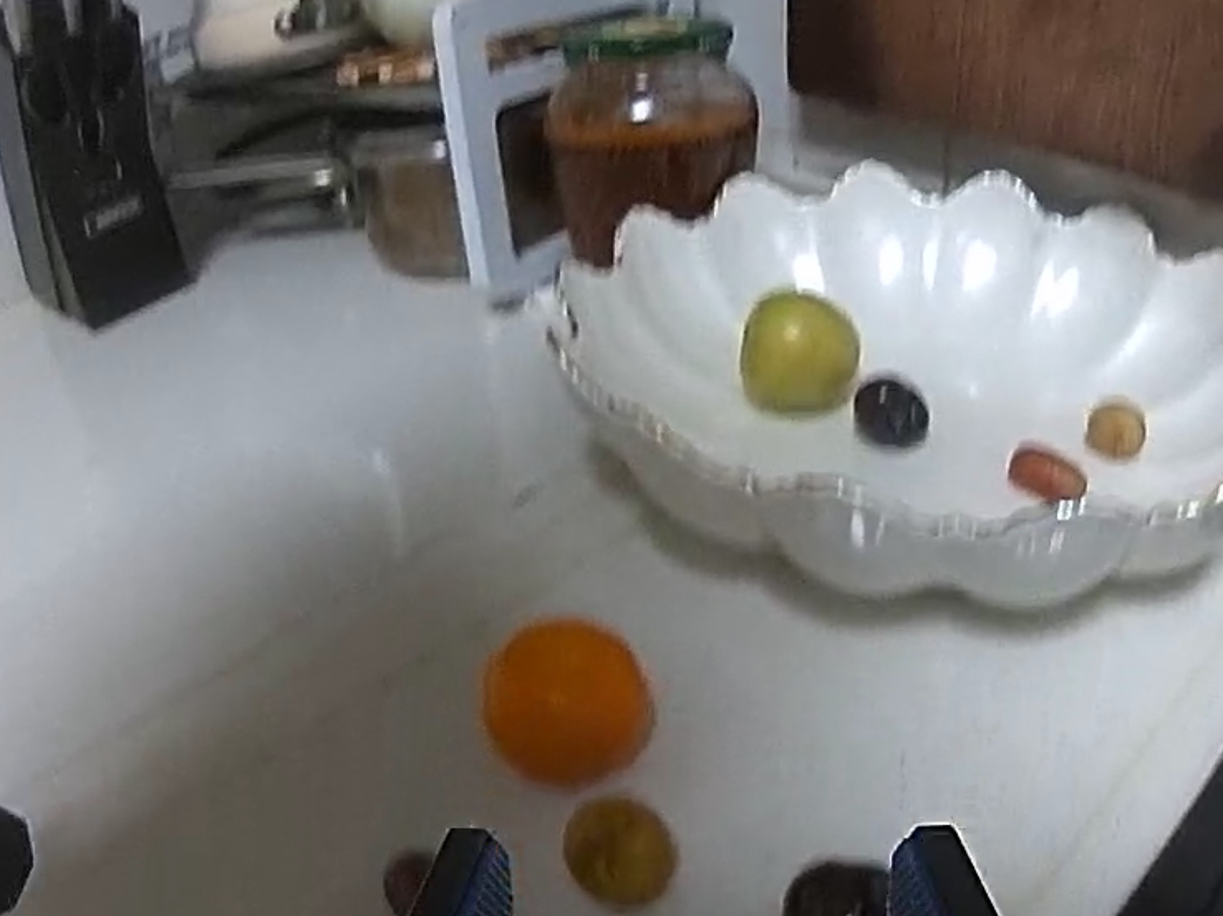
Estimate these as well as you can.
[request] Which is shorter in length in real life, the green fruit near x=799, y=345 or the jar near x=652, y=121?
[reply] green fruit
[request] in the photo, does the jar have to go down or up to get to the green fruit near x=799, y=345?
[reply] down
